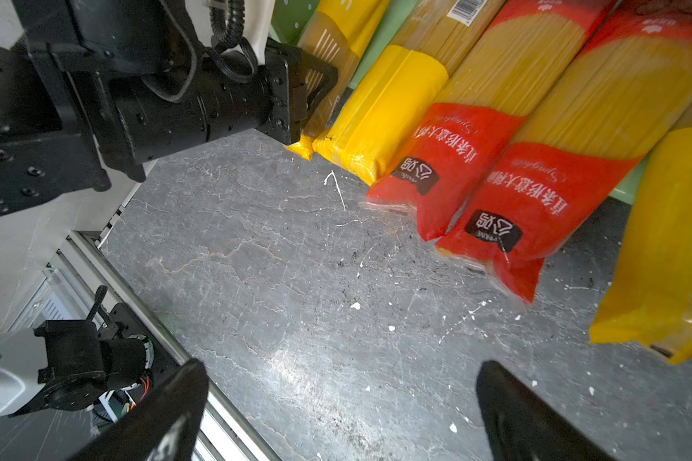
**Question:** How far do the fingertips need to slide left or right to match up with the plain yellow bag @ (675,293)?
**Answer:** 198 millimetres right

**Question:** Which way is the red spaghetti bag @ (548,18) from the gripper, left or right?
**Answer:** right

**Question:** how far up or down should you move the gripper, in its own frame, to line up on the red spaghetti bag @ (548,18)?
**Answer:** 122 millimetres up

**Question:** How much more must the gripper move forward for its fingers to be level with the plain yellow bag @ (675,293)?
**Answer:** 69 millimetres

